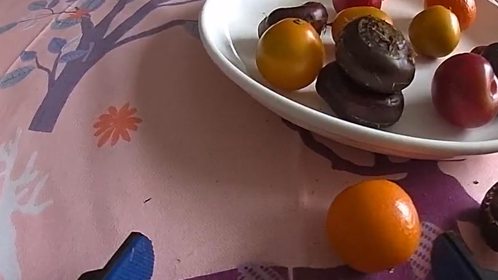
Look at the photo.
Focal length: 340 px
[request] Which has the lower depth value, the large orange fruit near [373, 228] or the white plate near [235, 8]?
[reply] The large orange fruit is nearer the lens.
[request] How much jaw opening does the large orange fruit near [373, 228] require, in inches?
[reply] About 1.3 in, judging by the image.
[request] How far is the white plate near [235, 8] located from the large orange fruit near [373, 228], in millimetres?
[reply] I get 190 mm.
